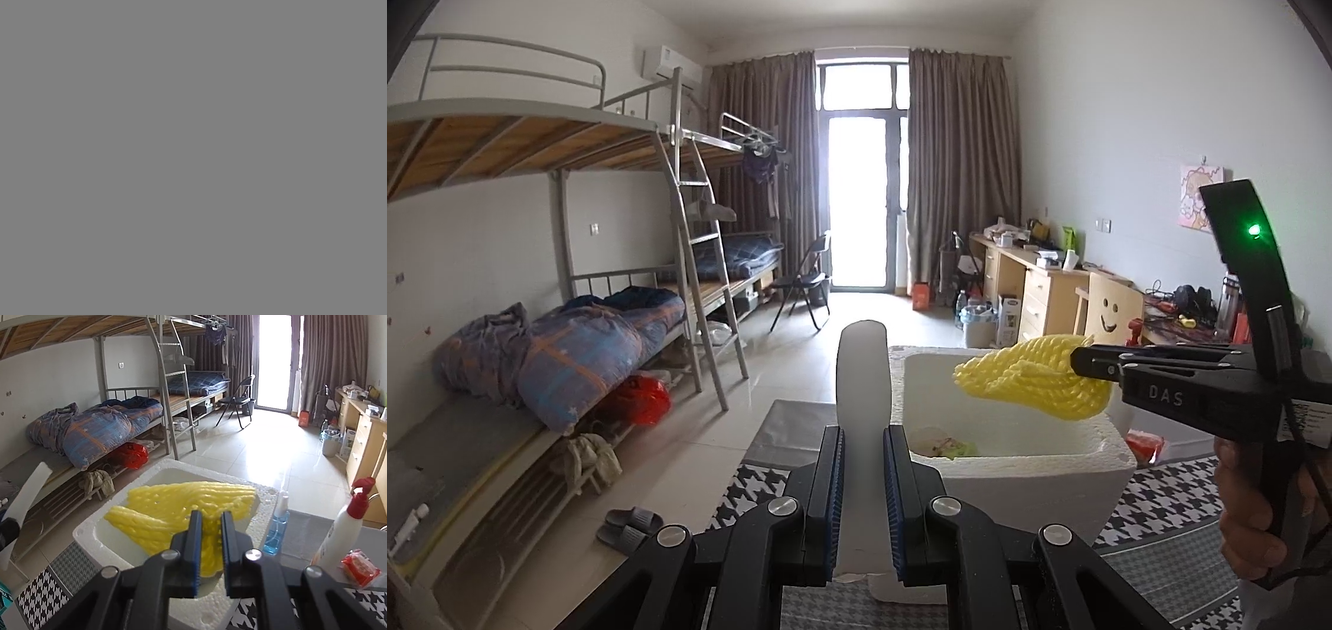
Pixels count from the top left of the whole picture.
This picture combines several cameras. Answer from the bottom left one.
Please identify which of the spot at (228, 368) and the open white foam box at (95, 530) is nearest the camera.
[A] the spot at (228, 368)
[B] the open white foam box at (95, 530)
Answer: [B] the open white foam box at (95, 530)
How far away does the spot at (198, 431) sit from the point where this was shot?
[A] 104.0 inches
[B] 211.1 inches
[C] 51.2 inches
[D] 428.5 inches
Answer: [A] 104.0 inches
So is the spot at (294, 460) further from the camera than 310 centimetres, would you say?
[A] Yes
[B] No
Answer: [B] No
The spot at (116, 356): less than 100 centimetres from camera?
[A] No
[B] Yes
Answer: [A] No
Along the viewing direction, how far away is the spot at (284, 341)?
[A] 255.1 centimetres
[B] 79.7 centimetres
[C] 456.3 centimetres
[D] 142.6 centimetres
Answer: [A] 255.1 centimetres
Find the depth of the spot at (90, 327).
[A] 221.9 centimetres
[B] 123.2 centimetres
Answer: [B] 123.2 centimetres
